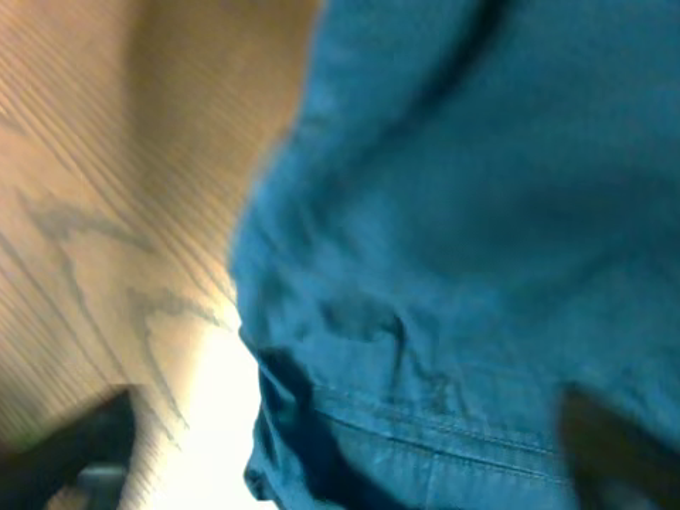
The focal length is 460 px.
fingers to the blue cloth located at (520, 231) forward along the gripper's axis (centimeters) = 13.2
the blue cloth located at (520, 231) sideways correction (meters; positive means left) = -0.083
